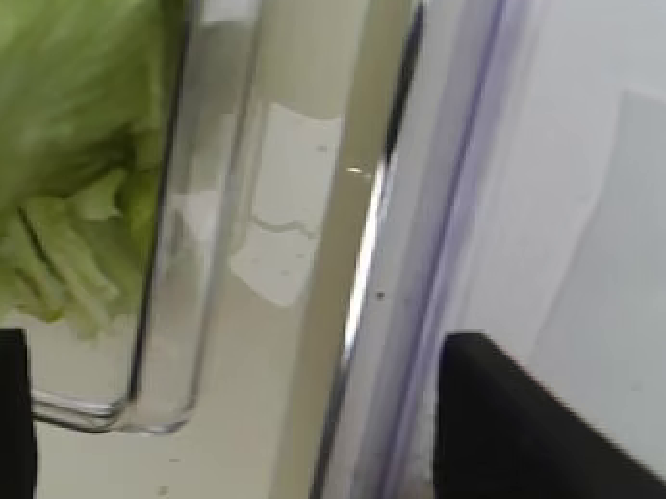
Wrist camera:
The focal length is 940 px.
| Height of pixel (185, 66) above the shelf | 5.1 cm |
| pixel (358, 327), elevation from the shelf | 0.0 cm |
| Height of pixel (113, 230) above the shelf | 2.8 cm |
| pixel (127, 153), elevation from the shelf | 3.5 cm |
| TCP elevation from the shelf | 10.8 cm |
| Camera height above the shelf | 21.2 cm |
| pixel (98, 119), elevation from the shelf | 4.8 cm |
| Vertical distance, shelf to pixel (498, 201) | 0.0 cm |
